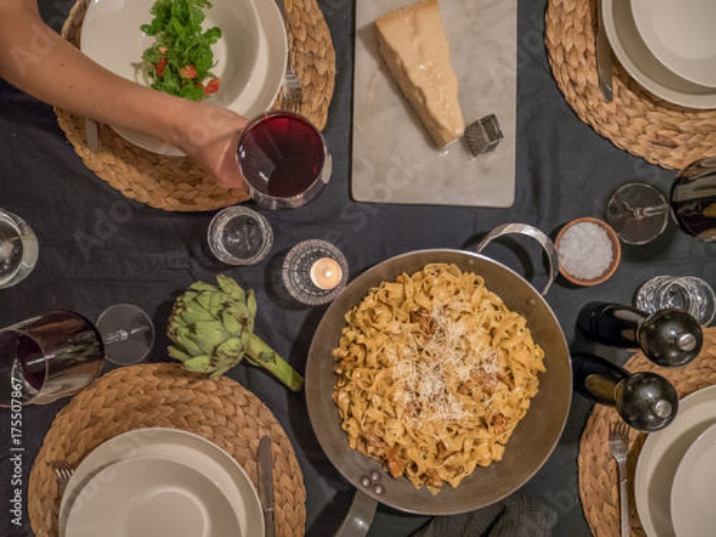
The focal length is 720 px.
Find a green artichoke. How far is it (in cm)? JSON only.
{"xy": [222, 332], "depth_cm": 73.4}
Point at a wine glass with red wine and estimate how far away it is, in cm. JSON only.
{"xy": [282, 159], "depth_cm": 71.9}
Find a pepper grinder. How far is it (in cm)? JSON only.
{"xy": [645, 331], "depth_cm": 74.2}
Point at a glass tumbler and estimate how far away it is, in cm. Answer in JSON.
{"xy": [239, 236], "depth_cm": 84.3}
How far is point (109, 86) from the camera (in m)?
0.719
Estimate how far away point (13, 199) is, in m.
0.827
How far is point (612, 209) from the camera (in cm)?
84.7
